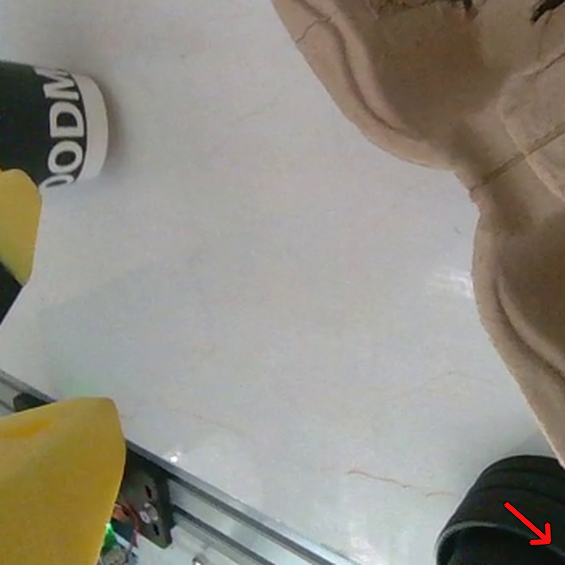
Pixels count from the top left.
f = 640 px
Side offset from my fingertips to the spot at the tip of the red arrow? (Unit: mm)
62 mm to the right or so.
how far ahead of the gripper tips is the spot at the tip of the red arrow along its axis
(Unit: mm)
The spot at the tip of the red arrow: 77 mm.
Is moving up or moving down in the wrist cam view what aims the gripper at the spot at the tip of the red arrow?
That's a move down.
